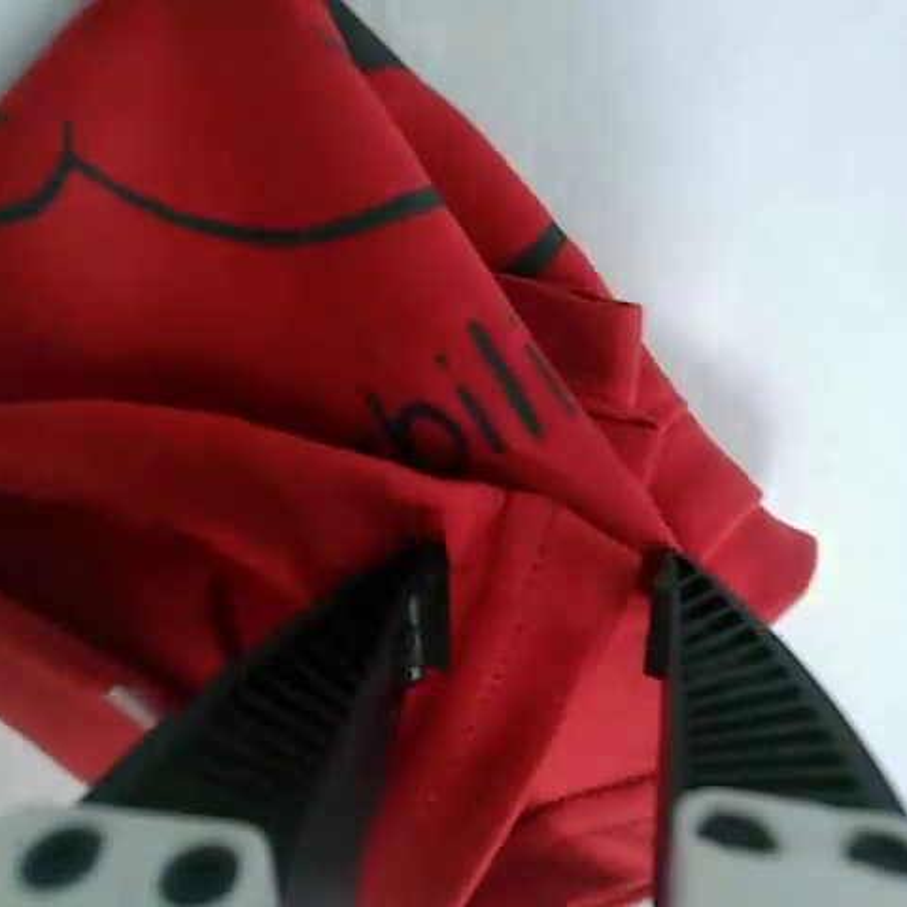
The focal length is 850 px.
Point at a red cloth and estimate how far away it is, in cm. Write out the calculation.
Position in the image: (231, 322)
Edge pixels: (74, 770), (561, 235)
Span in pixels = sqrt((561 - 74)^2 + (770 - 235)^2) = 723 px
Real span ≈ 12.0 cm
Distance from the camera = focal length * real span / span in pixels = 850 * 12.0 / 723 = 14.1 cm
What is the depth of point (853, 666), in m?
0.174
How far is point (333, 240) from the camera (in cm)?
12.9
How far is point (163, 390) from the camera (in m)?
0.138
